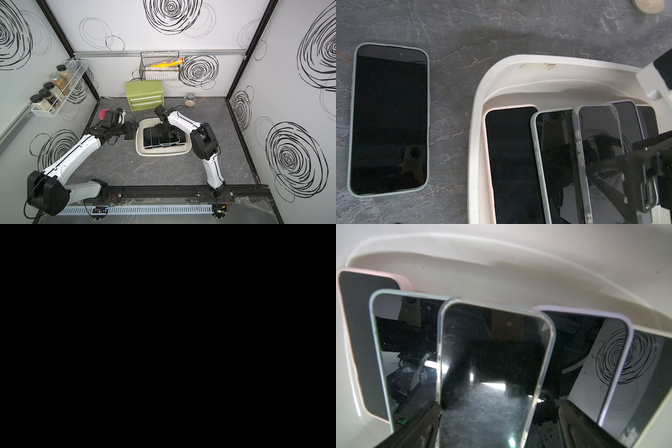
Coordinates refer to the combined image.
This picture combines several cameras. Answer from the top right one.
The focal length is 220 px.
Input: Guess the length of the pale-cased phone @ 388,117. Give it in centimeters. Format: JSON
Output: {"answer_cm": 15.1}
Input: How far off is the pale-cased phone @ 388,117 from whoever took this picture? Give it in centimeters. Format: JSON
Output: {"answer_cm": 23.3}
